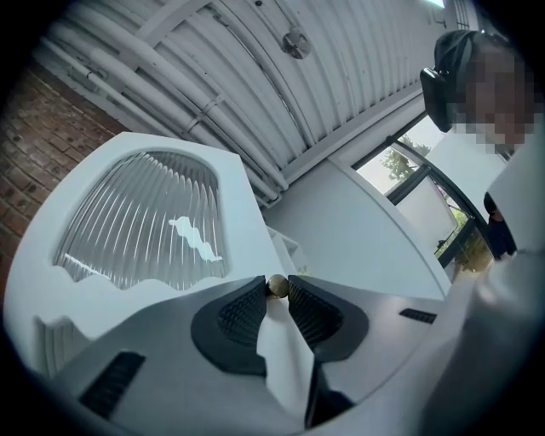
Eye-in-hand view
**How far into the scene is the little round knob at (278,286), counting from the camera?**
The camera is separated from the little round knob at (278,286) by 10.4 cm.

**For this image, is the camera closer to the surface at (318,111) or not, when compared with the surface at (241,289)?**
No.

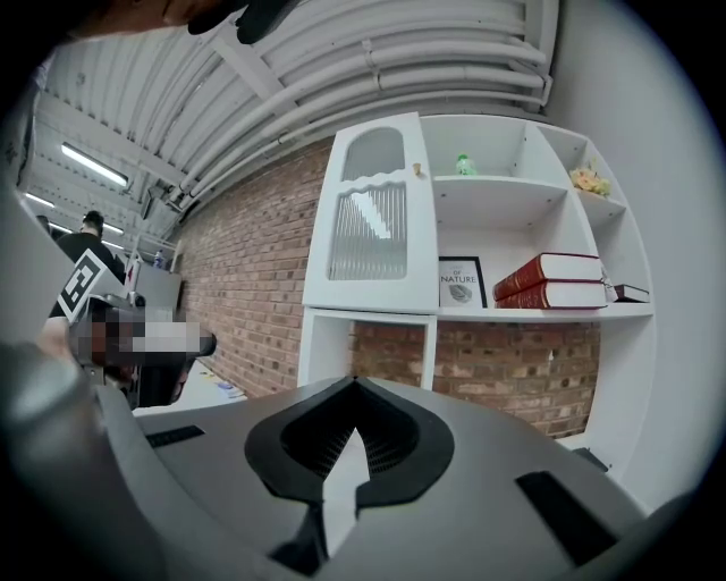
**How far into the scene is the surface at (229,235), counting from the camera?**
The camera is separated from the surface at (229,235) by 119.9 cm.

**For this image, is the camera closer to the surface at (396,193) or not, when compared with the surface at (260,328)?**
Yes.

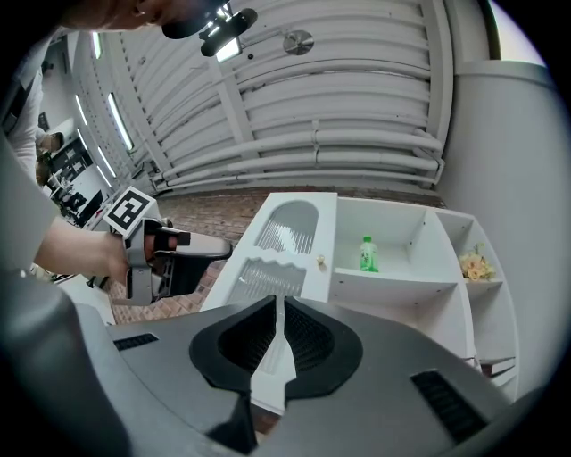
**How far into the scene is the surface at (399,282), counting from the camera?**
The camera is separated from the surface at (399,282) by 27.3 cm.

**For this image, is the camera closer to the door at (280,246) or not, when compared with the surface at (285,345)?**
No.

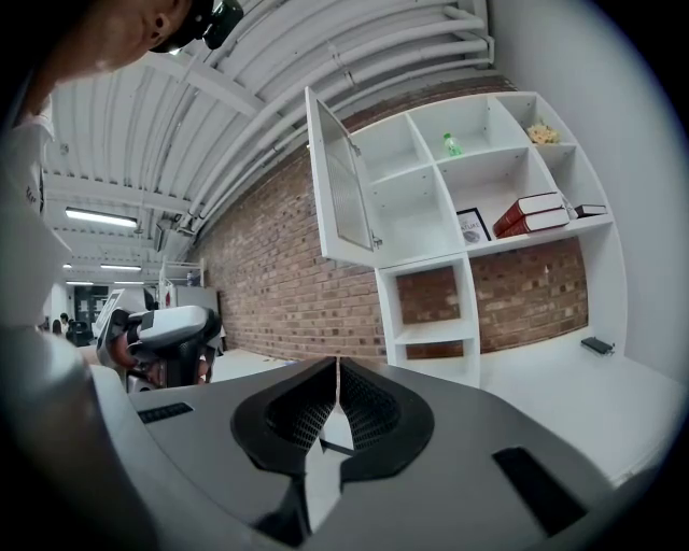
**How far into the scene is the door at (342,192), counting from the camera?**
The camera is separated from the door at (342,192) by 41.0 cm.

